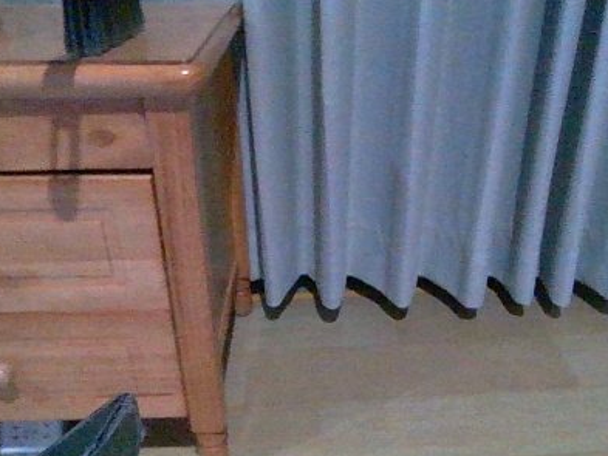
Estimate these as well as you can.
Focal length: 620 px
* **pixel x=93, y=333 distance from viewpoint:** 0.65 m
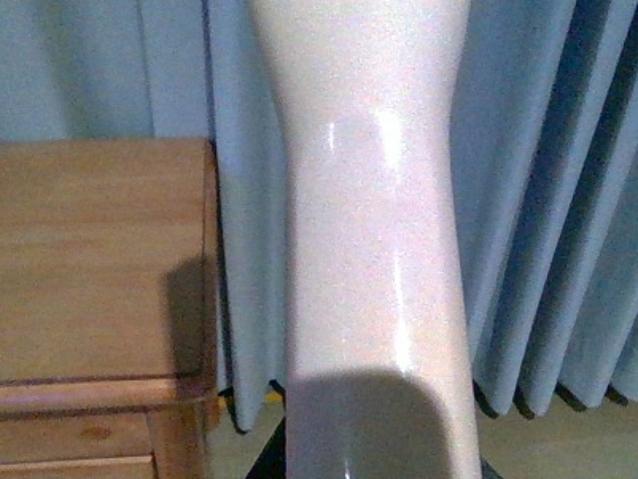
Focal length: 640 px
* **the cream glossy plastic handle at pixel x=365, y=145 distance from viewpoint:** 0.08 m
